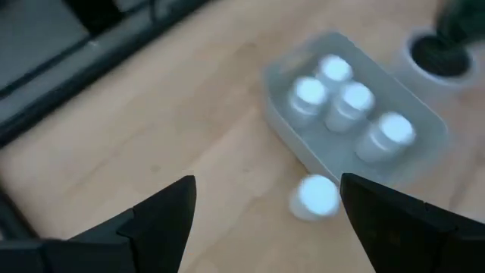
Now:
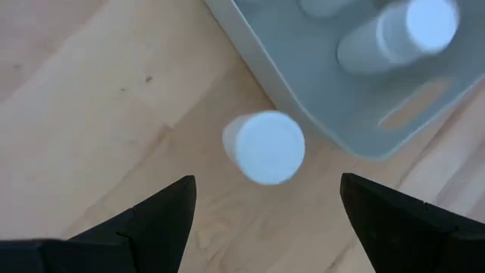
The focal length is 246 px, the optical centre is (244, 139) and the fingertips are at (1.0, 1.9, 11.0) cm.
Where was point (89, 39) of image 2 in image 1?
[218, 151]
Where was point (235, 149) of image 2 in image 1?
[300, 193]
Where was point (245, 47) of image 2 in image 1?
[299, 151]
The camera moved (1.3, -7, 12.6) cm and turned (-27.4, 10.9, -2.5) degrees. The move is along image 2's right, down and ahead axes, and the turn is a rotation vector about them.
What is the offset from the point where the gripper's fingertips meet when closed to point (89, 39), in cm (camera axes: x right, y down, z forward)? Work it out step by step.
Same point in image 1: (218, 151)
Lens distortion: small
Without the rotation = (218, 151) rotated by (27.4, -10.9, 2.5) degrees = (165, 21)
Parallax in x = 165 - 89 = 76 px
Pixels from centre = 165 - 244 = -79 px
Depth = (focal length * move right - pixels from centre * move ahead) / parallax = (246 * 1.3 - (-79) * 12.6) / 76 = (319.8 - (-995.4)) / 76 = 1315.2 / 76 = 17.3 cm
Right of the camera ≈ -11.0 cm
Down from the camera ≈ -7.2 cm
From the fingertips = (right, down, depth) - fingertips = (-11.0, -7.2, 17.3) - (1.0, 1.9, 11.0) = (-12.0, -9.1, 6.3) cm
Would the fingertips close on that exact spot? no
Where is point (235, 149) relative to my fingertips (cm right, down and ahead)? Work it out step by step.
Same point in image 1: (300, 193)
Lens distortion: small
Without the rotation = (300, 193) rotated by (27.4, -10.9, 2.5) degrees = (252, 74)
Parallax in y = 74 - 149 = -75 px
Pixels from centre = 74 - 139 = -65 px
Depth = (focal length * move down - pixels from centre * move ahead) / parallax = (246 * (-7) - (-65) * 12.6) / (-75) = (-1722 - (-819)) / (-75) = -903 / (-75) = 12.0 cm
Right of the camera = (x - centre x) * depth / focal length = (235 - 244) * 12.0 / 246 = -0.4 cm
Down from the camera = (y - centre y) * depth / focal length = (149 - 139) * 12.0 / 246 = 0.5 cm
From the fingertips = (right, down, depth) - fingertips = (-0.4, 0.5, 12.0) - (1.0, 1.9, 11.0) = (-1.4, -1.4, 1.0) cm
Would the fingertips close on that exact spot? maybe
